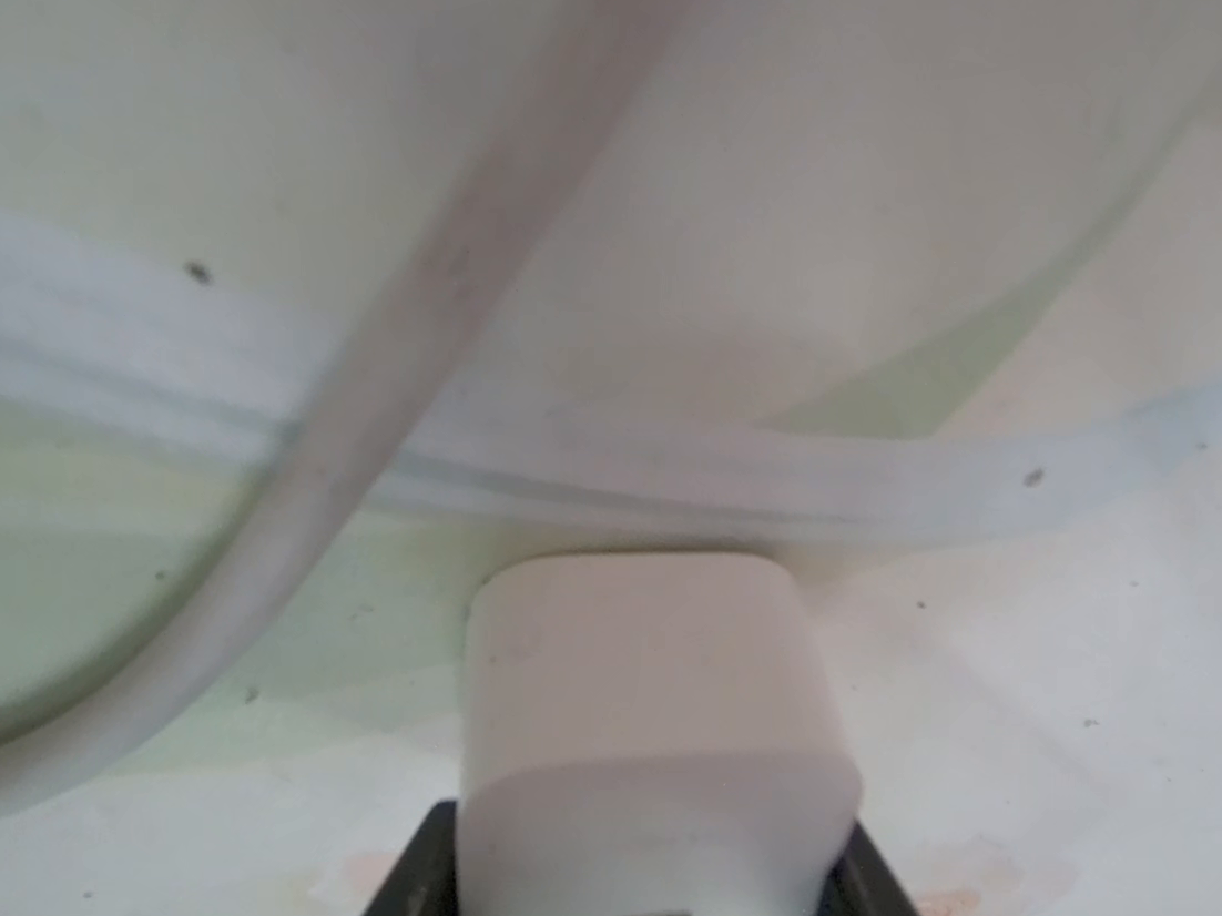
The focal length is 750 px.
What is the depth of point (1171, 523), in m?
0.106
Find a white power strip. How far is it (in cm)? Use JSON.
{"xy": [661, 774], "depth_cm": 6.9}
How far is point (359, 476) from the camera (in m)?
0.073
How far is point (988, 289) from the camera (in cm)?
7.6
